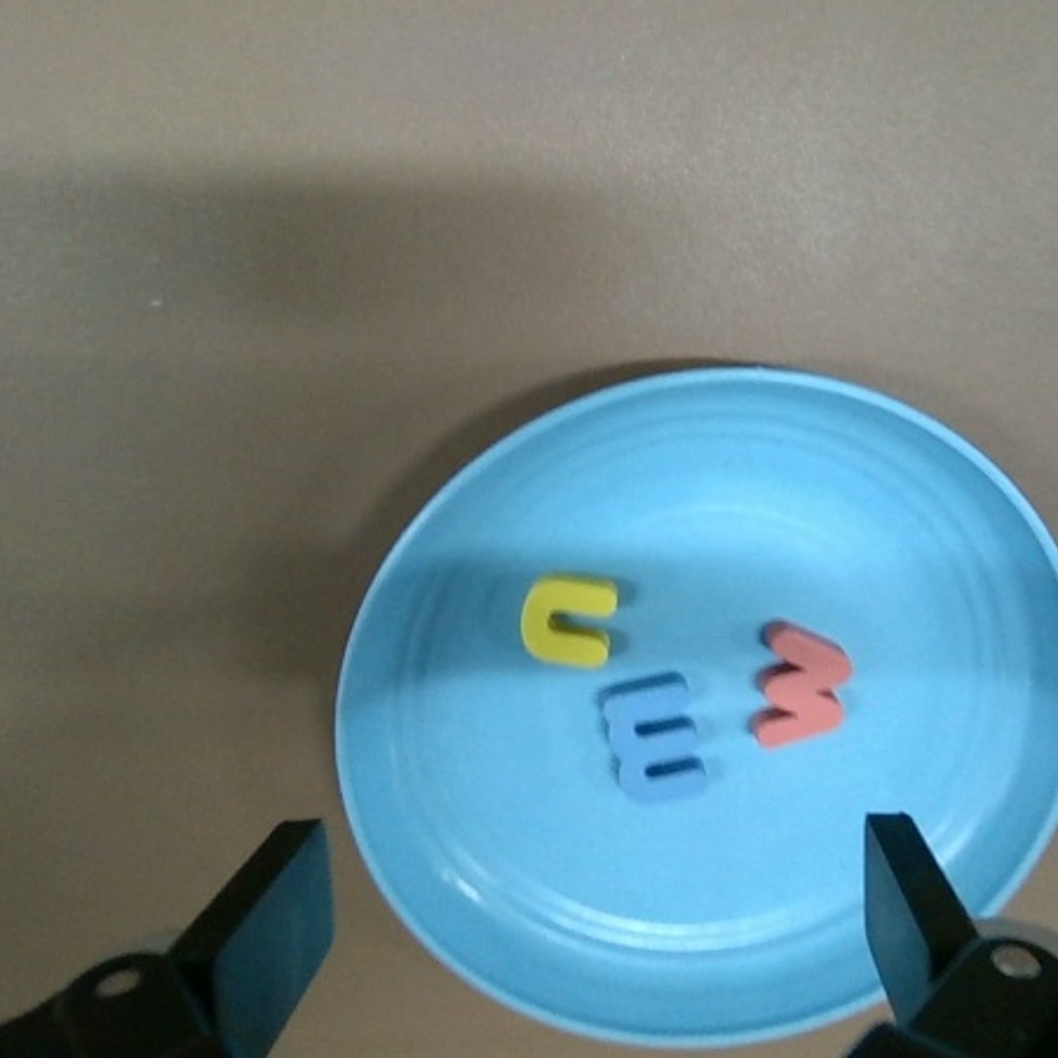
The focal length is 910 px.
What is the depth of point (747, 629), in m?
0.250
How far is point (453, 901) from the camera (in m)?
0.250
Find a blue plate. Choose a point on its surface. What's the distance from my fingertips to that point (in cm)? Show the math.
Where the fingertips would meet: at (599, 829), depth ~ 16.4 cm
Blue plate: at (960, 566), depth ~ 24.5 cm
Ahead = object depth - fingertip depth = 24.5 - 16.4 = 8.1 cm
Right of the fingertips ~ 9.2 cm
Down from the fingertips ~ -4.1 cm
Distance = sqrt(ahead**2 + right**2 + down**2) = sqrt(8.1**2 + 9.2**2 + (-4.1)**2) = 12.9 cm
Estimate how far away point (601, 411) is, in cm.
21.4
